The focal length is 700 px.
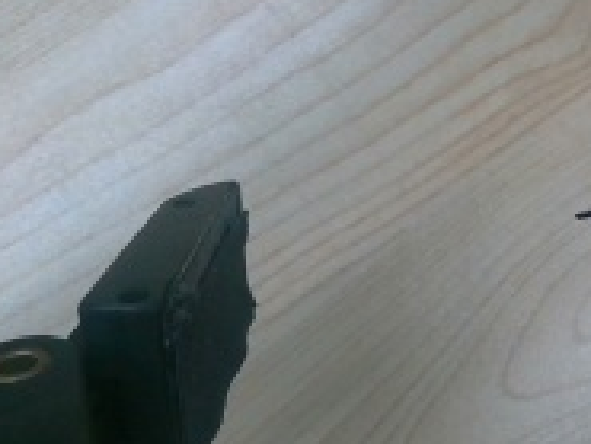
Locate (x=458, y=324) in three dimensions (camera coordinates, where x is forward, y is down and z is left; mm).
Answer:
(159, 24, -39)

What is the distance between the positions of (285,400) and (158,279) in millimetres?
83

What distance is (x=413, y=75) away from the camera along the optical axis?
0.173m

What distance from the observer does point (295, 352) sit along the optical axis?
0.161m

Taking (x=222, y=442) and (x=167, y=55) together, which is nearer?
(x=222, y=442)

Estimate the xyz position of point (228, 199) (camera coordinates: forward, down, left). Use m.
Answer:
(0.107, -0.003, 0.010)

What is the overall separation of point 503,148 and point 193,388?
0.367 feet

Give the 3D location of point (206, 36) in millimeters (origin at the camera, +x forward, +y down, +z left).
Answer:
(179, -46, 22)

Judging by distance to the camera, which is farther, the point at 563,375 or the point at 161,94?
the point at 161,94

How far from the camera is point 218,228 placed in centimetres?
9.7

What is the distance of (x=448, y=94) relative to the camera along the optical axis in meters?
0.172

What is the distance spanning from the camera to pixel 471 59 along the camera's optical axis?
17.3 cm

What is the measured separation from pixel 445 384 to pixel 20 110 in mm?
121

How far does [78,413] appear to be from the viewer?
0.069 m

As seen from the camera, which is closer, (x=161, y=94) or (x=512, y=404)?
(x=512, y=404)

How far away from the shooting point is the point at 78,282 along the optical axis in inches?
6.60

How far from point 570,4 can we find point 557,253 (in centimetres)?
6.6

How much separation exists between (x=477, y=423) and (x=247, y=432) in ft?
0.172

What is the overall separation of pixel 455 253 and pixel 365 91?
0.046 meters

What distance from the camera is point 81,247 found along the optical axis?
16.9 centimetres

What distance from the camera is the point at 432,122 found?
6.70 inches
